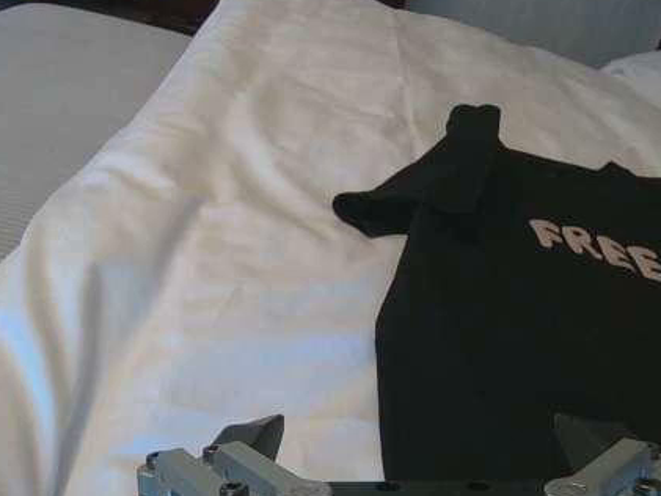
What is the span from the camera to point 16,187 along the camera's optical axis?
81.3 centimetres

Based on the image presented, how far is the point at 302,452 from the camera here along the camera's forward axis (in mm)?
315

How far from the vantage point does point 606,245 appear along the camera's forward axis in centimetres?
59.6

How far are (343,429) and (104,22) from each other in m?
1.408

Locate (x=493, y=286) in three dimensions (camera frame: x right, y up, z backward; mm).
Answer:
(125, -30, -464)

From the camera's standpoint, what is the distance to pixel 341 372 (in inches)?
14.30

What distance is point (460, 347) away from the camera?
0.392 m

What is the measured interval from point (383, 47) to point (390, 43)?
0.053 metres

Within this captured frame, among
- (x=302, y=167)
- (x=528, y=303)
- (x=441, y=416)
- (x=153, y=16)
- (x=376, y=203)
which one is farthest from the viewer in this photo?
(x=153, y=16)

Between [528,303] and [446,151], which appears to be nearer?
[528,303]

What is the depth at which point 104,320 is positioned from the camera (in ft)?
1.232

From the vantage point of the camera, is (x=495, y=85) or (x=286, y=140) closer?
(x=286, y=140)

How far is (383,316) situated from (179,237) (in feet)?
0.529

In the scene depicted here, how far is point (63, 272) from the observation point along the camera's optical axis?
1.277 ft

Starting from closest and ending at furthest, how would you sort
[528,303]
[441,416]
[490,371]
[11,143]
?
[441,416]
[490,371]
[528,303]
[11,143]

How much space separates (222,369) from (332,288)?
0.105 meters

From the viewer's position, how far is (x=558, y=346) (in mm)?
419

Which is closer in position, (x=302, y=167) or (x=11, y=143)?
(x=302, y=167)

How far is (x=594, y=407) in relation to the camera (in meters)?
0.370

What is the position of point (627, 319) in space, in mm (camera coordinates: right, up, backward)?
(238, -57, -475)

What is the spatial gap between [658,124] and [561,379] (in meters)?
0.870

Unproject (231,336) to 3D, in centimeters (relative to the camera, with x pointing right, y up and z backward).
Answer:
(-5.9, -5.4, -37.8)

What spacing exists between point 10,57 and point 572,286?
43.22 inches
